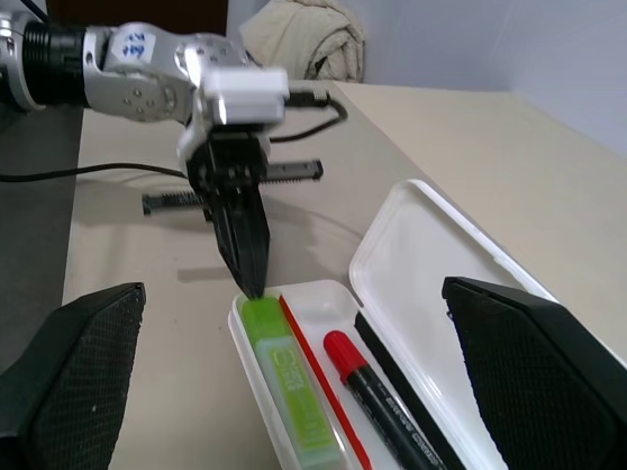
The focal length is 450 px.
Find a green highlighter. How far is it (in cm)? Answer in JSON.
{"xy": [279, 352], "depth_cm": 28.0}
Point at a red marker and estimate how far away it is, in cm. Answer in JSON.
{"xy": [414, 453], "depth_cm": 23.6}
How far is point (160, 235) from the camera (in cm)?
37.5
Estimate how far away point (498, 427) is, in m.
0.080
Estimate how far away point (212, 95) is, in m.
0.245
